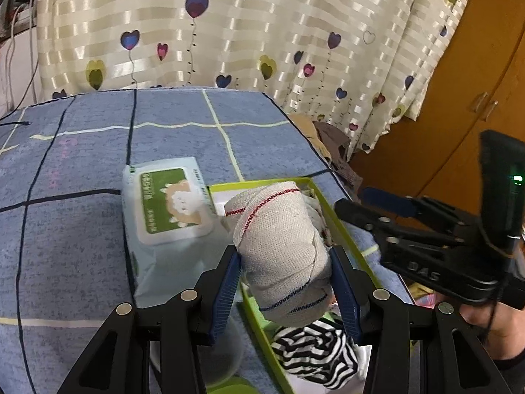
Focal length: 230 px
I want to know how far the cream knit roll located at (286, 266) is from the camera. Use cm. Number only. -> 9.9
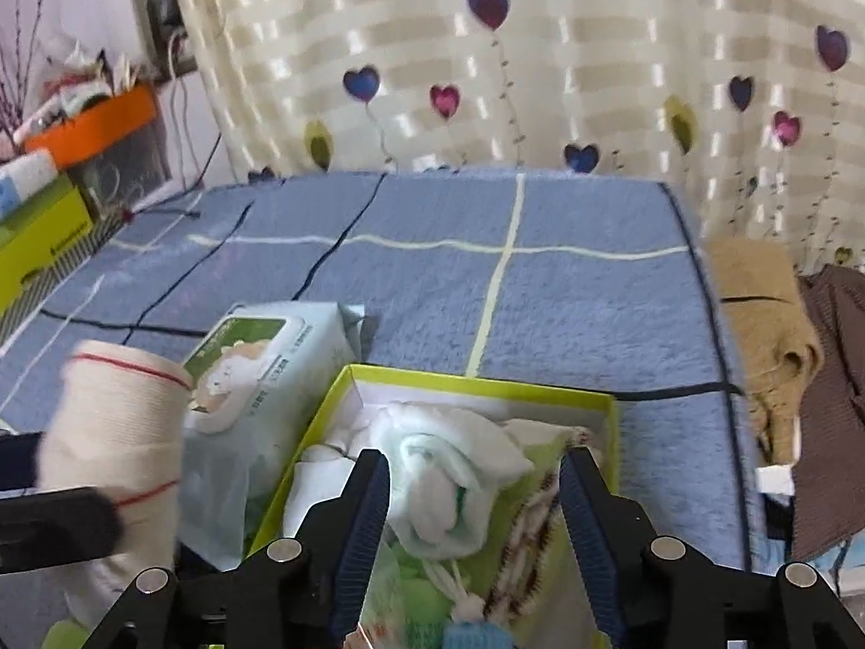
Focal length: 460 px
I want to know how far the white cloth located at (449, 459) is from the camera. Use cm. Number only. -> 17.4
